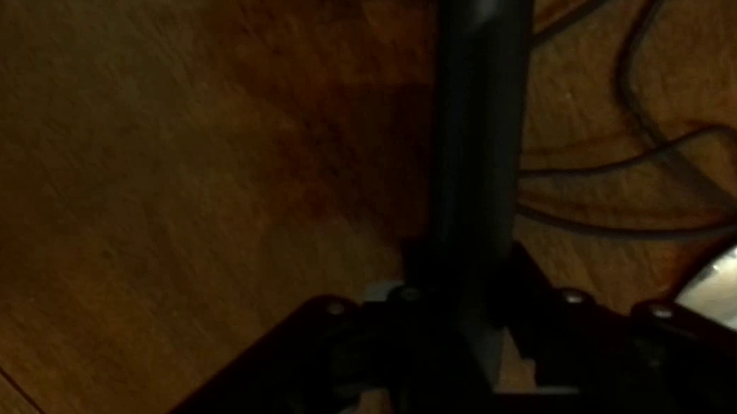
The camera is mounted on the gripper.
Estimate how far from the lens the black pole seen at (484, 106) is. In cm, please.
13.6 cm.
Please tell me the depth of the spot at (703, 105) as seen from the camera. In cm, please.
18.6 cm.
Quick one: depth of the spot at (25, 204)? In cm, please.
16.9 cm.
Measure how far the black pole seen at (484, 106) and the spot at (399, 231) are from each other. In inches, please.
2.6 in.
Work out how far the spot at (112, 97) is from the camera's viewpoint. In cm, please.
16.2 cm.
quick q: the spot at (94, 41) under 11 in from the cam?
Yes.
